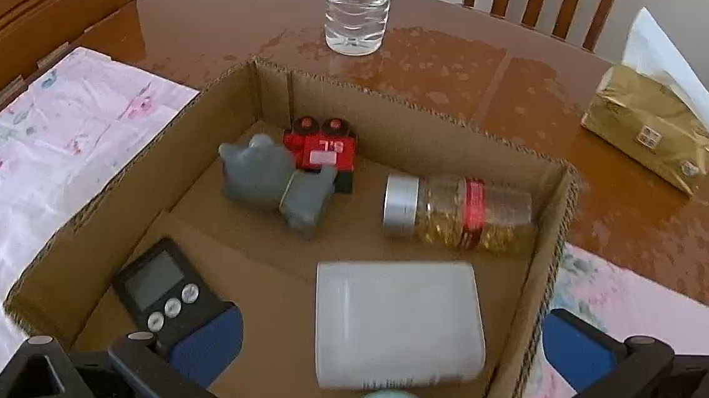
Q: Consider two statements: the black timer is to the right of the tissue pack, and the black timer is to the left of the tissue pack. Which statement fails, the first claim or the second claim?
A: the first claim
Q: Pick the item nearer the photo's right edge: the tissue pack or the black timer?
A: the tissue pack
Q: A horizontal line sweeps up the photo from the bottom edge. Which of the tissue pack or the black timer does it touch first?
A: the black timer
